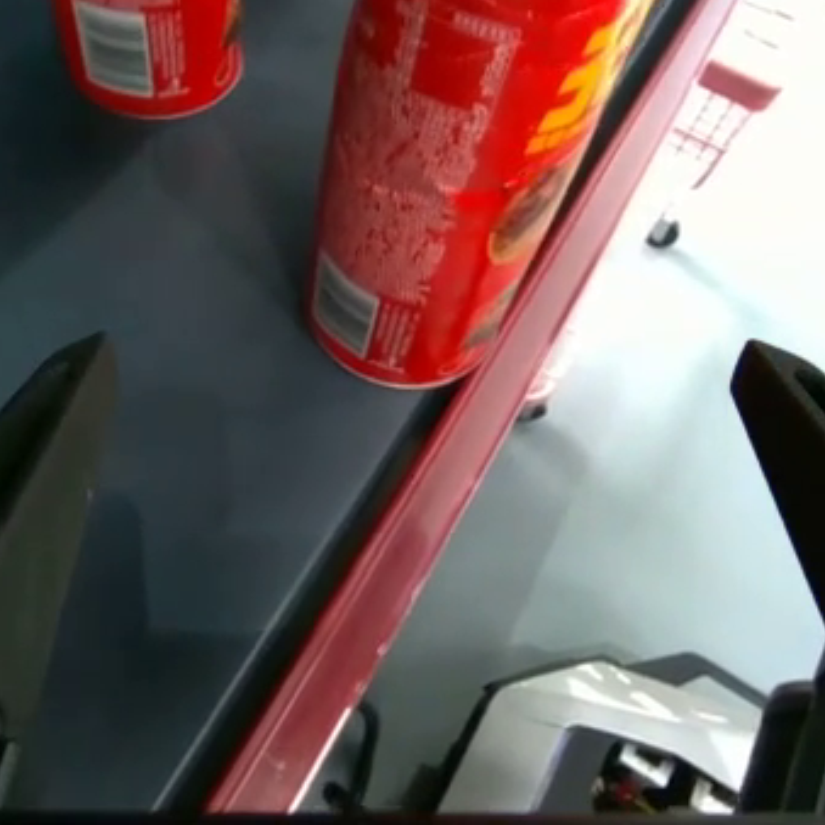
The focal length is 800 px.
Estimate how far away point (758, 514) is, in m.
1.286
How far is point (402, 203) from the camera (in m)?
0.185
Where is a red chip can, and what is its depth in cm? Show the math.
Pixel: (147, 1)
Endpoints: (62, 34), (237, 34)
Apparent size = 237 − 62 = 175 px
Actual size ≈ 5.7 cm
Depth = focal length × actual size ÷ apparent size = 800 × 5.7 ÷ 175 = 26.1 cm
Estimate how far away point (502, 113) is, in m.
0.157
